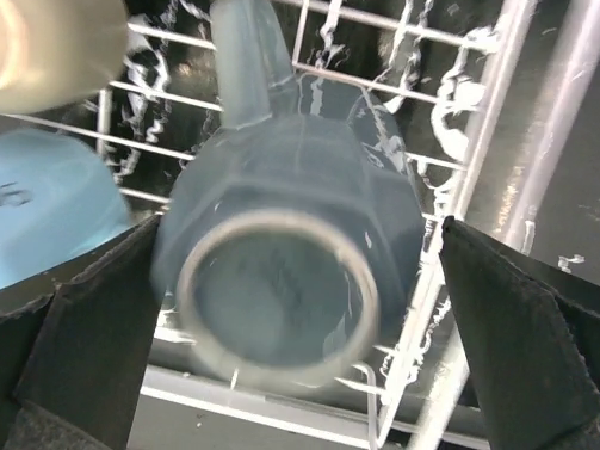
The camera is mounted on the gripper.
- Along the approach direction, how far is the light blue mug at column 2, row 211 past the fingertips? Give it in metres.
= 0.007
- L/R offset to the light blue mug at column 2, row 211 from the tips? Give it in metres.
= left 0.100
